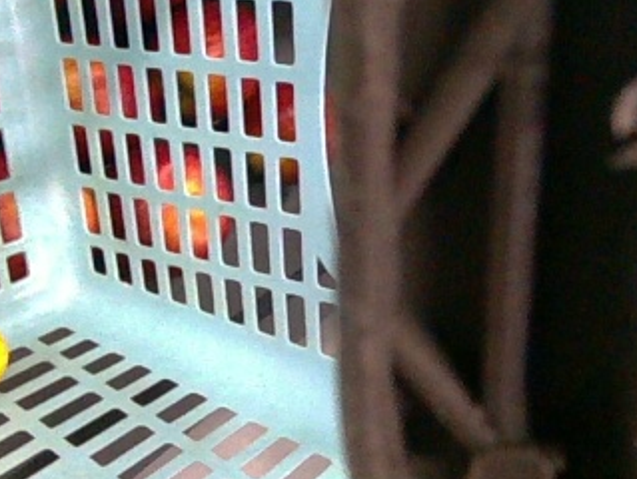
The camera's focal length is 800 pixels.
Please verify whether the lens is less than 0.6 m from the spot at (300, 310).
Yes
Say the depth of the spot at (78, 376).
Approximately 0.324 m
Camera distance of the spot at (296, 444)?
Approximately 0.286 m
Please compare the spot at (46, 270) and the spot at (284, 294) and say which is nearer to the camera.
The spot at (284, 294)
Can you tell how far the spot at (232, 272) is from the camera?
Approximately 0.312 m
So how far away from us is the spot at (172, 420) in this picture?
Approximately 0.300 m
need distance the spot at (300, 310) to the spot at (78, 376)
Approximately 0.095 m
